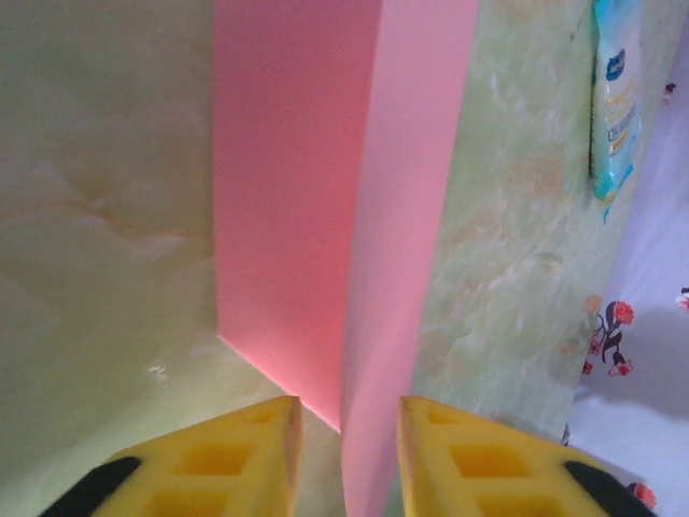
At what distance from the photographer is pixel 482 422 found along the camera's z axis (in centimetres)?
7.6

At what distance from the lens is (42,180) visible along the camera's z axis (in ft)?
0.240

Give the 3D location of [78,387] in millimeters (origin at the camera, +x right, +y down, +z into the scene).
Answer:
(-55, 27, 86)

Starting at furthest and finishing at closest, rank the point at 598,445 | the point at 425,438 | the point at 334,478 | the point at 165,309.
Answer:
the point at 598,445 > the point at 334,478 > the point at 165,309 > the point at 425,438

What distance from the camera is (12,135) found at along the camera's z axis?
0.225 ft

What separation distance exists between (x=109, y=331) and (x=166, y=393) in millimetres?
23

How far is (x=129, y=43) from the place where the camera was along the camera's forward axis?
0.078 m

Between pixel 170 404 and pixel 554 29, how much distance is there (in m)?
0.249

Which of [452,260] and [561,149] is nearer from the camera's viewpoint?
[452,260]

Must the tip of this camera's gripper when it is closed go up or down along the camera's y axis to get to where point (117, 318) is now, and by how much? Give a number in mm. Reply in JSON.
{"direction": "up", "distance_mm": 17}

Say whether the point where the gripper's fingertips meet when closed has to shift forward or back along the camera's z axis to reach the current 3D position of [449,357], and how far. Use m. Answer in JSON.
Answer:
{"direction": "forward", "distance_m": 0.127}

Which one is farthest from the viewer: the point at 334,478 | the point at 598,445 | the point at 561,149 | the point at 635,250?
the point at 598,445

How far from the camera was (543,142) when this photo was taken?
0.809 ft

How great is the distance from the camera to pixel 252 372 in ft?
0.398

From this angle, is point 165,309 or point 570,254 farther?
point 570,254

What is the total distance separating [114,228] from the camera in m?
0.084

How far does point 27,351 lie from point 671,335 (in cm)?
67.4

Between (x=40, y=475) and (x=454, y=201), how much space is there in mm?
163

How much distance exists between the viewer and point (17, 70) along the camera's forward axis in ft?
0.221

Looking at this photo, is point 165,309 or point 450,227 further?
point 450,227

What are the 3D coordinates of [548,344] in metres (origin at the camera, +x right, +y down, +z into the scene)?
(0.185, 0.078, 0.382)

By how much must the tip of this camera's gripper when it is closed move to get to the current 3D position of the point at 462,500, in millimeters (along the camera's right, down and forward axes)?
(14, 2, -41)

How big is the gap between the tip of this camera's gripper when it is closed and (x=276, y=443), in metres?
0.029

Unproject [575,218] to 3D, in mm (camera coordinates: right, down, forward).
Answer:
(189, -33, 344)

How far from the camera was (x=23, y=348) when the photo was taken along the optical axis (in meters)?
0.077

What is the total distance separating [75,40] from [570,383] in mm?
590

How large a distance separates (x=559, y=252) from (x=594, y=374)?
0.371 m
